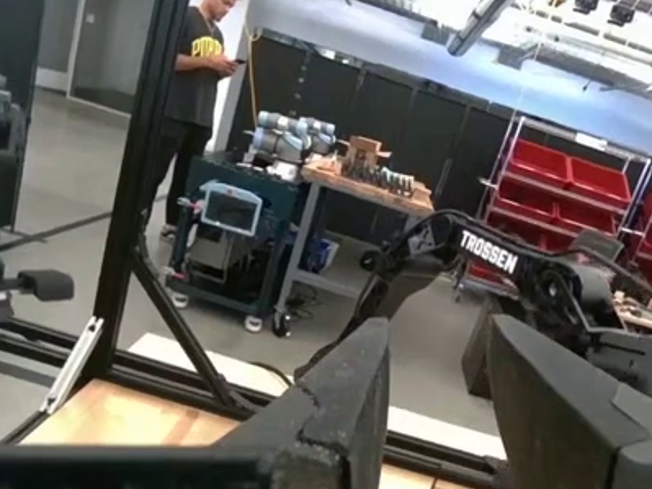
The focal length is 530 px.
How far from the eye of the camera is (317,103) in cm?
463.8

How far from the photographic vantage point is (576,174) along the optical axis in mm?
4464

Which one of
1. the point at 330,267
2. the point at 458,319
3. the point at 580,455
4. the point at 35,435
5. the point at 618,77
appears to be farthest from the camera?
the point at 618,77

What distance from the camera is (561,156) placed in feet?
14.807

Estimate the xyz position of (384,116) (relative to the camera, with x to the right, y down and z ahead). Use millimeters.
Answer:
(530, -1121, 4619)

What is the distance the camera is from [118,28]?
16.134 ft

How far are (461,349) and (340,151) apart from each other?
1.655 meters

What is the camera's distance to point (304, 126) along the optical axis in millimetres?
3117

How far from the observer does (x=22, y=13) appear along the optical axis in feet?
10.394

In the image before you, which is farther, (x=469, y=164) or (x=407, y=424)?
(x=469, y=164)

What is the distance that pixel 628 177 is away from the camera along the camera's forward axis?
4.556m

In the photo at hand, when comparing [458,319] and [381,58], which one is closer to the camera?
[458,319]

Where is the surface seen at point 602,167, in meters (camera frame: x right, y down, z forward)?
(2.480, -0.691, 4.473)

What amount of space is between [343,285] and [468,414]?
1.062 meters

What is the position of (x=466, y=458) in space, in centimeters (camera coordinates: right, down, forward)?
(25.3, 38.3, 91.6)

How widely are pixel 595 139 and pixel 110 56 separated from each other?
450.9cm

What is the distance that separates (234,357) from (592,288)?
8.280 feet

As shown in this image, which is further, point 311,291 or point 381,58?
point 381,58

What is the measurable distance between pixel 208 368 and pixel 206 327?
2.229m

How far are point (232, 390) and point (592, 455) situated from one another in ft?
2.936

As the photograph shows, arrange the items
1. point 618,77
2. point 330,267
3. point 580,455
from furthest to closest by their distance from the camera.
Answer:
point 618,77 → point 330,267 → point 580,455

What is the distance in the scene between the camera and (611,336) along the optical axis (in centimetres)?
44.8

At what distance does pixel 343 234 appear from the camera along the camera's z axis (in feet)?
12.245
